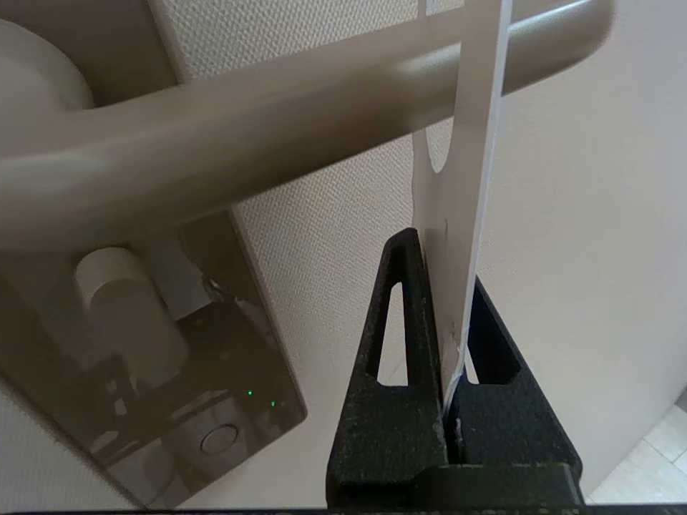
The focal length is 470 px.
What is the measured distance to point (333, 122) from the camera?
10.0 cm

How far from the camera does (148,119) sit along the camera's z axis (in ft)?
0.297

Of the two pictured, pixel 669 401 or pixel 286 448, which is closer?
pixel 286 448

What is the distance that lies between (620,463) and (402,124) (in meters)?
1.052

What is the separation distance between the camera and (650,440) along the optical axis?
92.6cm

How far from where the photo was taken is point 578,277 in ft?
1.231

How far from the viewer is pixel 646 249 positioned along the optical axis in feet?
1.408

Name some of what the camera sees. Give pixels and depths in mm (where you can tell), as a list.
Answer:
- sign (457, 214)
- door handle (243, 136): 95 mm

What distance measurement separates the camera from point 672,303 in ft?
1.843

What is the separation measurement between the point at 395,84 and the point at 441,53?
0.013 metres

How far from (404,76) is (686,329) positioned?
790mm

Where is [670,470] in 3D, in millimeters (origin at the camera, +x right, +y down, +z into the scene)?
(657, 429, 876)

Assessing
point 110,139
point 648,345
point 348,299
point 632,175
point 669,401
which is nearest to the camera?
point 110,139

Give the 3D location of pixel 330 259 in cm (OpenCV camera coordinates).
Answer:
(-0.6, 0.1, 22.4)

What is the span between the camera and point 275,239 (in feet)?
0.668

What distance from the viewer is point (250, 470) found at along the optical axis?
10.68 inches

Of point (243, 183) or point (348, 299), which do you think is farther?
point (348, 299)

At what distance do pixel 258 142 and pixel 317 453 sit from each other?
0.810ft
